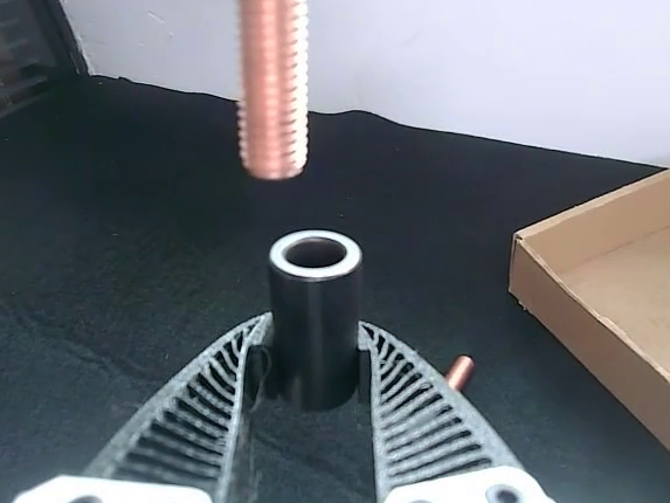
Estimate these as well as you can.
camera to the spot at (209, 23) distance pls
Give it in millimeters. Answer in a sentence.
As far as I can tell, the spot at (209, 23) is 511 mm from the camera.
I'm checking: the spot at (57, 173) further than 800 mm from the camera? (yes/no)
No
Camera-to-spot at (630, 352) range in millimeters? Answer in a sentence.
The distance from the camera to the spot at (630, 352) is 238 mm.
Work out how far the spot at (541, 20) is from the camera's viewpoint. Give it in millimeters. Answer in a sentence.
The range from the camera to the spot at (541, 20) is 366 mm.
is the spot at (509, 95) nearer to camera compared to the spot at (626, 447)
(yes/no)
No
